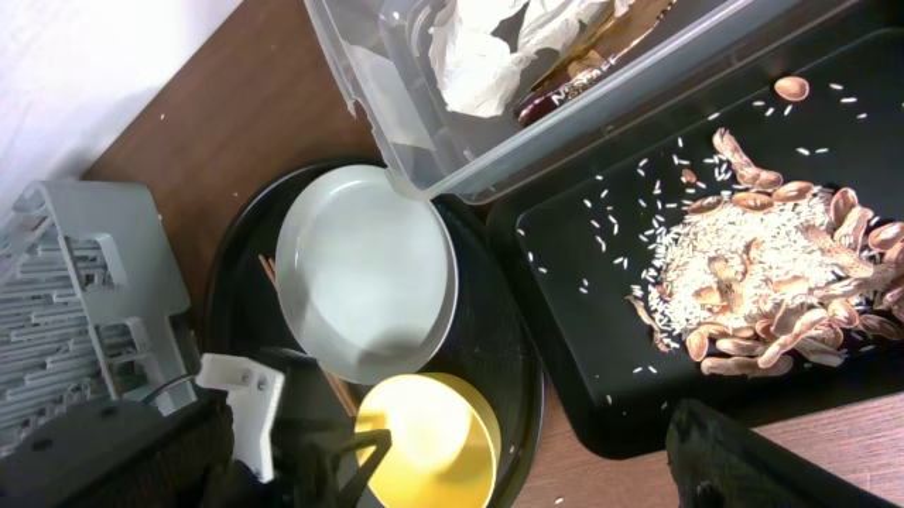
Operator: How far does the camera sit from the bowl located at 434,473, in cm? Digits only.
Robot: 38.3
Operator: Horizontal and vertical move so the jaws point at the bowl located at 434,473, in cm? Digits only. Use signs: + is right and up.
Robot: [-1.3, -25.7]
Operator: Left/right offset of the white plate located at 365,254 with respect to the end effector, in cm? Digits only. Use signs: + is right.
Robot: -7.7
Operator: Would moving the gripper 10 cm in its pointing direction leave it still before the white plate? True or false?
Robot: True
